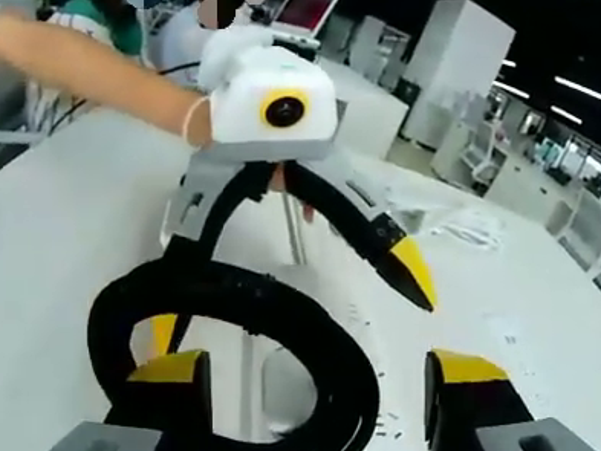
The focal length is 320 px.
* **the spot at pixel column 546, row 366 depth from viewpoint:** 27 centimeters
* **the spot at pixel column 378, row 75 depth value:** 514 centimeters
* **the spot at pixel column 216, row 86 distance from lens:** 19 centimeters
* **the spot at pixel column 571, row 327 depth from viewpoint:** 36 centimeters
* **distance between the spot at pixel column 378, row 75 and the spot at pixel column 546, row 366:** 573 centimeters
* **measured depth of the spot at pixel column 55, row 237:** 21 centimeters
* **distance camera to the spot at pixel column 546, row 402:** 22 centimeters
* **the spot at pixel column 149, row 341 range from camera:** 19 centimeters
